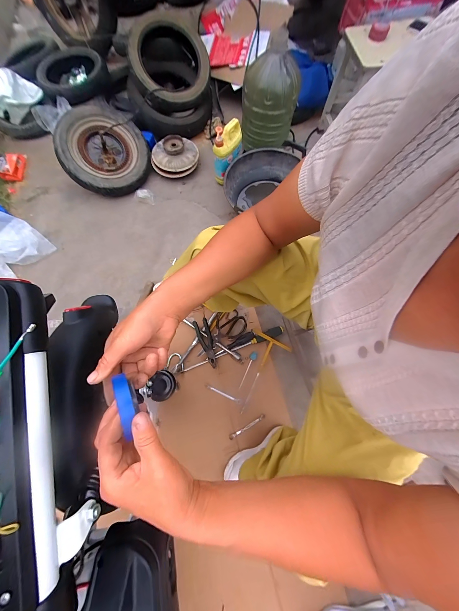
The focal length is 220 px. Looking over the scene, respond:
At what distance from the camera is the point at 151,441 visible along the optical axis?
8.82 inches

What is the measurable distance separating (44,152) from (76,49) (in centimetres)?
66.3

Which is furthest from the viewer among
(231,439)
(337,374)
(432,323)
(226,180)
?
(226,180)

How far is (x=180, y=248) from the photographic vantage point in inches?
38.06

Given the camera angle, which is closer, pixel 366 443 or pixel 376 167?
pixel 376 167

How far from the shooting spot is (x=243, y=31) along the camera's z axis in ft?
4.53

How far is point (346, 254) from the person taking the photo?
0.803 ft

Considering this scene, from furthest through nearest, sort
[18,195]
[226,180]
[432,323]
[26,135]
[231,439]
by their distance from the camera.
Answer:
[26,135] > [18,195] > [226,180] > [231,439] > [432,323]

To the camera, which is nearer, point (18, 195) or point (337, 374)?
point (337, 374)

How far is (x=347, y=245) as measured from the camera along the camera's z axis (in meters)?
0.24

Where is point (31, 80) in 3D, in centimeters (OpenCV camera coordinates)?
(-104.3, -118.8, 118.3)

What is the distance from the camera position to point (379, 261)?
21.2 cm

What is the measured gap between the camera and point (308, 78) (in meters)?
1.03

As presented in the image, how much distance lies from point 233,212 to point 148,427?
3.133ft

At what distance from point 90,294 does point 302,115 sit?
1.33 meters

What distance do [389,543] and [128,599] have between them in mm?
409

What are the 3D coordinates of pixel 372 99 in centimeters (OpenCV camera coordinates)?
(11.5, -16.5, 18.0)

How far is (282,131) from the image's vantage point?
97.5 centimetres

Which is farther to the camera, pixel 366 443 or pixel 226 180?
pixel 226 180

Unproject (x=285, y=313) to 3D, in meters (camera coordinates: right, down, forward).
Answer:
(0.129, 0.018, 0.519)

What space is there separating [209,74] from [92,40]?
80.5 cm

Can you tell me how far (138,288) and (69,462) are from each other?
0.64 meters

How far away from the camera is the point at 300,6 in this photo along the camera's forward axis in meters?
1.43
